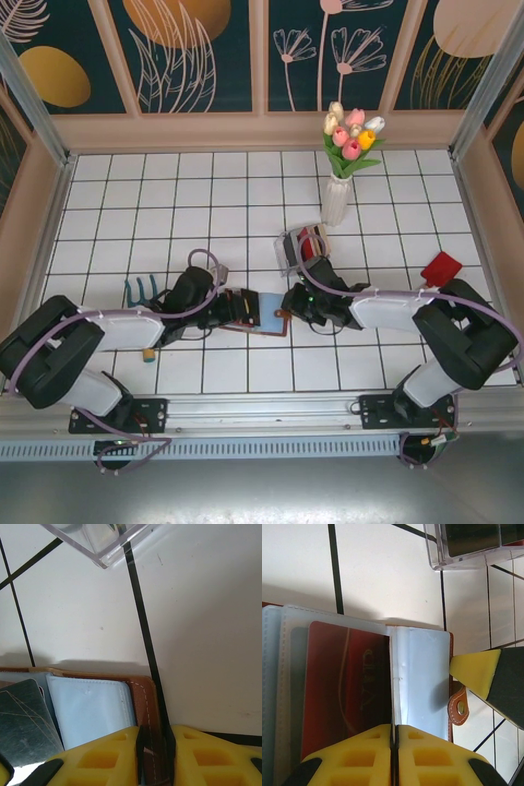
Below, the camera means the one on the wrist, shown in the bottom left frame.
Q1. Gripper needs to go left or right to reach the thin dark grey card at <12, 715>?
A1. Left.

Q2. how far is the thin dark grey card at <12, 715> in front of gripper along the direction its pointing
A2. 3.3 centimetres.

